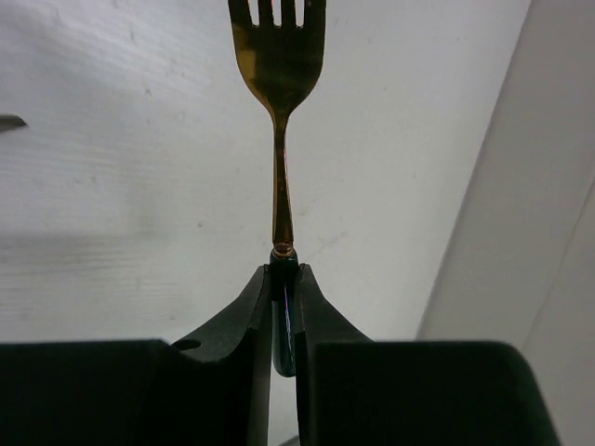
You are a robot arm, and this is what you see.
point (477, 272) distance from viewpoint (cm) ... 53.9
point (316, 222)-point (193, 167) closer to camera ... point (193, 167)
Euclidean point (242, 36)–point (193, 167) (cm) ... 11.3
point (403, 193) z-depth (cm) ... 41.6
